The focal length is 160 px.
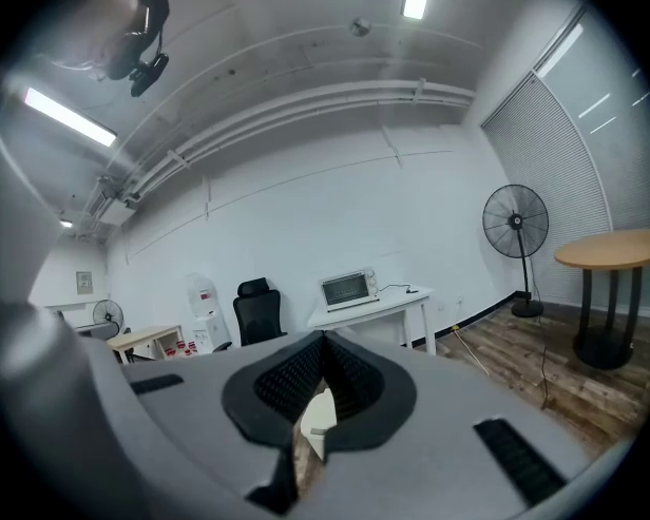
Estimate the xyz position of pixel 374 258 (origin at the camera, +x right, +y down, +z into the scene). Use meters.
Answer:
(0.498, -0.010, 1.573)

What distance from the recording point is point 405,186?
5.080ft

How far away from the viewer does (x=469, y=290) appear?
57.64 inches

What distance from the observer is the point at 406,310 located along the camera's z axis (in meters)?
1.46

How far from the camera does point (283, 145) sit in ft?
5.57

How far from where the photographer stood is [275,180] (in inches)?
66.23

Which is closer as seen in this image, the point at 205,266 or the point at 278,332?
the point at 278,332

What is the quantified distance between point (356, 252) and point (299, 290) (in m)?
0.71

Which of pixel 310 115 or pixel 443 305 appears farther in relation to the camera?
pixel 443 305

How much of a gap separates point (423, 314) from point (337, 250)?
972mm

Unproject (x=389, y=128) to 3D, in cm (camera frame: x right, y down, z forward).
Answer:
(83.2, -167.8, 157.8)

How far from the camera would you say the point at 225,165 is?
5.816 feet

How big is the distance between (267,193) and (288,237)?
23.52 inches

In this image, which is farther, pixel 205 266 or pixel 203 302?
pixel 205 266

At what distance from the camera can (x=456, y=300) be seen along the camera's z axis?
1479 mm

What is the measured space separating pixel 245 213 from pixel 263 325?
49.57 inches

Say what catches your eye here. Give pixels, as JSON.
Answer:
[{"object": "bin", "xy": [318, 419]}]

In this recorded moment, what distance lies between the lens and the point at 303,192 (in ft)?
5.40
